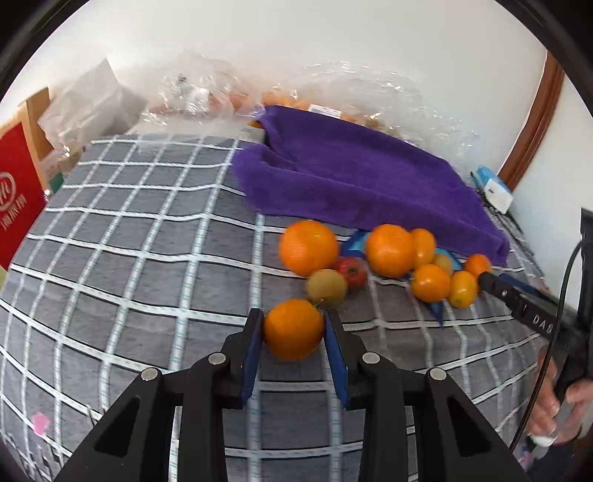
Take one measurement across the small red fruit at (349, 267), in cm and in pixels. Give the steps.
True span ≈ 2.3 cm
Edges: (342, 258), (363, 285)
Span in pixels = √((363 - 342)² + (285 - 258)²) = 34 px
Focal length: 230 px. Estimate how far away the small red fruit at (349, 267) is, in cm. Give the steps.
Depth = focal length × true span / span in pixels = 230 × 2.3 / 34 = 15.6 cm
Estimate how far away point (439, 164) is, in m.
0.330
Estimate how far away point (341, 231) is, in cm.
19.2
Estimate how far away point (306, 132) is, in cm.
29.5
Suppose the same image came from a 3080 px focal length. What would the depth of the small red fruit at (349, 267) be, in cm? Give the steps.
Depth = focal length × true span / span in pixels = 3080 × 2.3 / 34 = 208.4 cm
